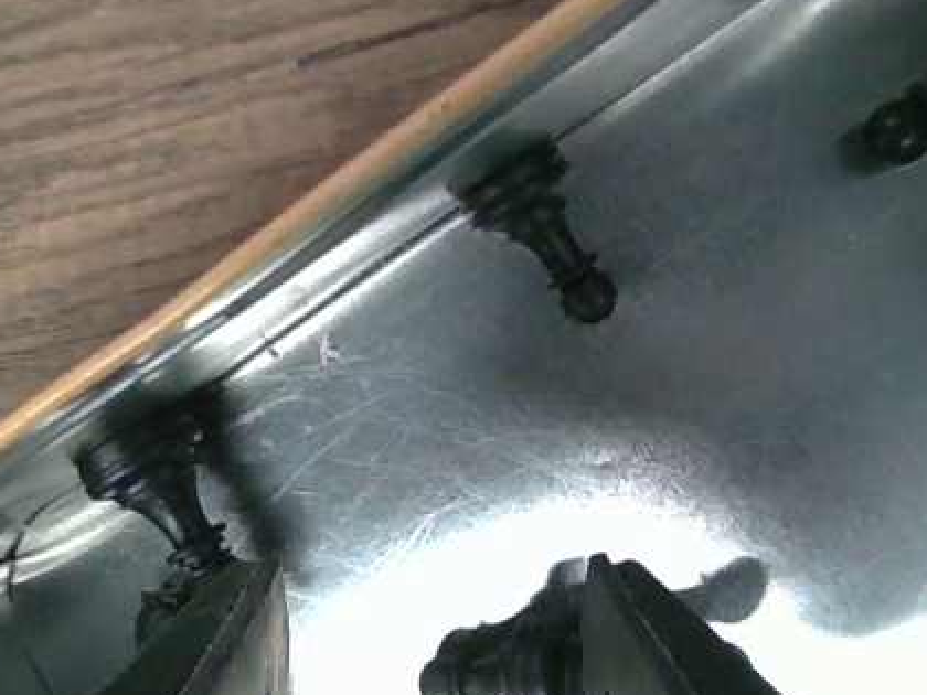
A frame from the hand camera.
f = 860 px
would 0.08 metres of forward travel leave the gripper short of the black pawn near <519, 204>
No
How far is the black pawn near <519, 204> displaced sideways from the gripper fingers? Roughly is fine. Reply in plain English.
For the fingers to line up with the black pawn near <519, 204>, the hand should shift 1 centimetre to the right.
